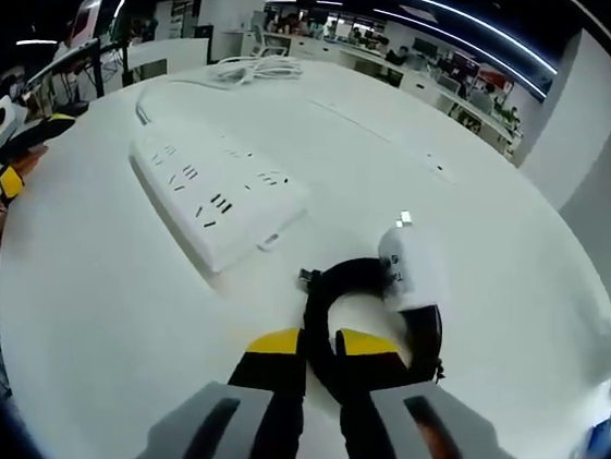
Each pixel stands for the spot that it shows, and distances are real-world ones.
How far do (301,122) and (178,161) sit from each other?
0.20 meters

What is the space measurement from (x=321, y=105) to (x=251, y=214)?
0.33 m

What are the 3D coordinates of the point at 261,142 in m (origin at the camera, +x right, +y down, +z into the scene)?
(-0.053, -0.103, 0.257)

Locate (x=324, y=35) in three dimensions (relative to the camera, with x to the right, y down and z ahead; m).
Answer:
(0.250, -3.440, 2.981)

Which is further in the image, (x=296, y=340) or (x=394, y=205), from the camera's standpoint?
(x=394, y=205)

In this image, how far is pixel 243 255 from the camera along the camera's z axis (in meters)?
0.16

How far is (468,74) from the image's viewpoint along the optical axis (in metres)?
2.81

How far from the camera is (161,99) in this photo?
32.2cm

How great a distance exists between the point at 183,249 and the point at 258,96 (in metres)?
0.33

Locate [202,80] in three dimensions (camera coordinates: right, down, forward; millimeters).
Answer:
(-247, -344, 411)

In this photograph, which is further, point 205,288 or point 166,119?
point 166,119

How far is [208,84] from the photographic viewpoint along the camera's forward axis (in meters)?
0.39

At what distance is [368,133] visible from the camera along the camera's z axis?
13.14 inches

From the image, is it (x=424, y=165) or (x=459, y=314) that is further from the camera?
(x=424, y=165)

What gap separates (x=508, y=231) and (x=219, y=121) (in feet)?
1.51

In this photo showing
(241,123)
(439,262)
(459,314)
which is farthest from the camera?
(241,123)

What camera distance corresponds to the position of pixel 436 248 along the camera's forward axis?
122 mm

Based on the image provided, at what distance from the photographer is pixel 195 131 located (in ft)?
0.68

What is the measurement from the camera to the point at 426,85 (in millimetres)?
1627

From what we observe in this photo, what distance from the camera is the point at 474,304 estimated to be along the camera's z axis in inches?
6.32

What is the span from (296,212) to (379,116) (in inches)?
13.97

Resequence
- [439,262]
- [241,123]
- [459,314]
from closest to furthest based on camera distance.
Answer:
1. [439,262]
2. [459,314]
3. [241,123]

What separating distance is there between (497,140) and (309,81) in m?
3.90
